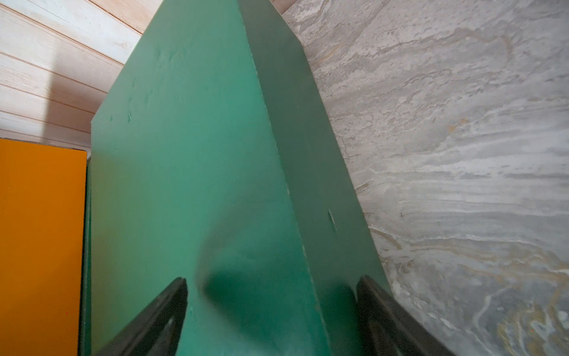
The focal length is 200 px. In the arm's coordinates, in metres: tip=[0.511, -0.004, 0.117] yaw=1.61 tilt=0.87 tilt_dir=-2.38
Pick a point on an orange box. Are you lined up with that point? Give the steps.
Orange box: pixel (42, 172)
Spot straight below the gripper: (275, 289)
Offset right in the image ≈ -0.304 m
Offset up in the image ≈ 0.071 m
Image right, in the arm's axes = (cos(yaw), sin(yaw)) = (cos(1.61), sin(1.61)) = (-0.039, 0.999)
Image up, in the arm's axes = (-sin(yaw), cos(yaw)) = (-0.999, -0.039)
Move = offset right · image right + offset up · image up = -0.304 · (-0.039, 0.999) + 0.071 · (-0.999, -0.039) = (-0.059, -0.306) m
New position = tip + move = (0.511, -0.004) + (-0.059, -0.306) = (0.452, -0.310) m
Distance to move = √((-0.059)² + (-0.306)²) = 0.312 m
Lined up (within 0.02 m)? 0.312 ≥ 0.02, so no
